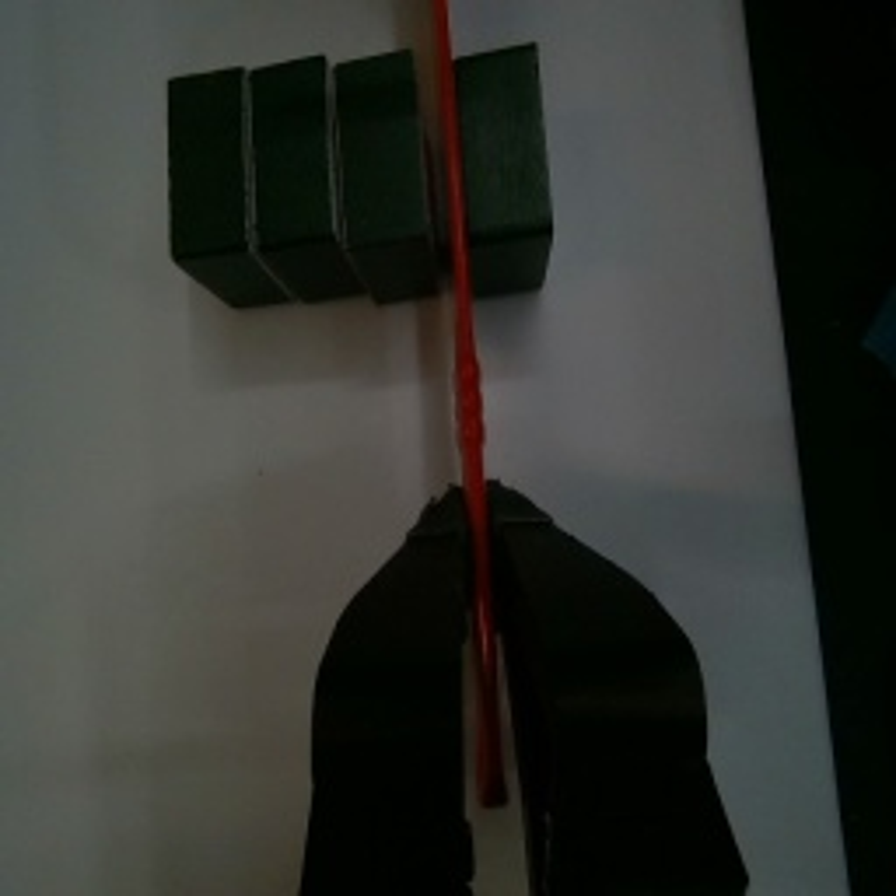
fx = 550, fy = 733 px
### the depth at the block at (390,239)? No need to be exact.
about 13 cm

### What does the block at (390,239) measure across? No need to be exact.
about 2 cm

